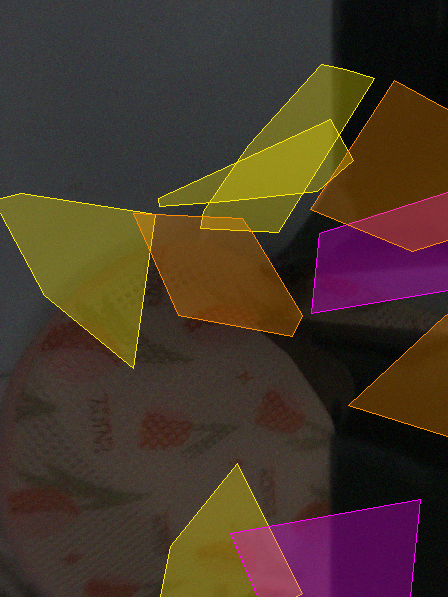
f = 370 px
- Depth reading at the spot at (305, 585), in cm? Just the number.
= 17.2
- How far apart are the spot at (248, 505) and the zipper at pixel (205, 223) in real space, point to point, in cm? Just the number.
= 12.4
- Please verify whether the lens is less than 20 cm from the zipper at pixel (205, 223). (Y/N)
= Y
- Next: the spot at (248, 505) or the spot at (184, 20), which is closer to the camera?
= spot at (184, 20)
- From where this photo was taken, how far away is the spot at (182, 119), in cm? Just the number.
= 14.4
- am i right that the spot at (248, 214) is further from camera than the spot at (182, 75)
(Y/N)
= Y
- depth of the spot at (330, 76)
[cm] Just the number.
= 14.1
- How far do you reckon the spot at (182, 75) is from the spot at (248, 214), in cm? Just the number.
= 5.9
